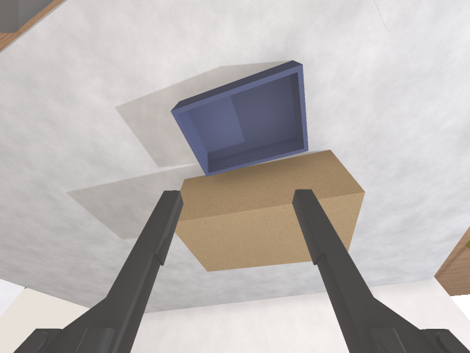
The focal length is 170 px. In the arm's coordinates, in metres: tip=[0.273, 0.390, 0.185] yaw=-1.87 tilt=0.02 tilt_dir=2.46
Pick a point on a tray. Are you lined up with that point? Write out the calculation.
Tray: pixel (247, 119)
Spot straight below the gripper: (237, 107)
Gap right in the picture ≈ 0.012 m
Gap up in the picture ≈ -0.016 m
Picture right, in the arm's axes = (cos(yaw), sin(yaw)) = (cos(-1.87), sin(-1.87)) = (-0.295, -0.956)
Picture up, in the arm's axes = (-sin(yaw), cos(yaw)) = (0.956, -0.295)
Move = gap right × picture right + gap up × picture up = 0.012 × (-0.295, -0.956) + (-0.016) × (0.956, -0.295) = (-0.019, -0.007) m
Target = tip + move = (0.273, 0.390) + (-0.019, -0.007) = (0.254, 0.383) m
Distance to move = √((-0.019)² + (-0.007)²) = 0.02025 m
Lined up (within 0.02 m)? 0.02025 ≥ 0.02, so no
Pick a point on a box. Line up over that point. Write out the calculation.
Box: pixel (264, 211)
Spot straight below the gripper: (237, 107)
Gap right in the picture ≈ 0.031 m
Gap up in the picture ≈ -0.094 m
Picture right, in the arm's axes = (cos(yaw), sin(yaw)) = (cos(-1.87), sin(-1.87)) = (-0.295, -0.956)
Picture up, in the arm's axes = (-sin(yaw), cos(yaw)) = (0.956, -0.295)
Move = gap right × picture right + gap up × picture up = 0.031 × (-0.295, -0.956) + (-0.094) × (0.956, -0.295) = (-0.099, -0.002) m
Target = tip + move = (0.273, 0.390) + (-0.099, -0.002) = (0.174, 0.388) m
Distance to move = √((-0.099)² + (-0.002)²) = 0.099 m
Lined up before moving (within 0.02 m)? 0.099 ≥ 0.02, so no
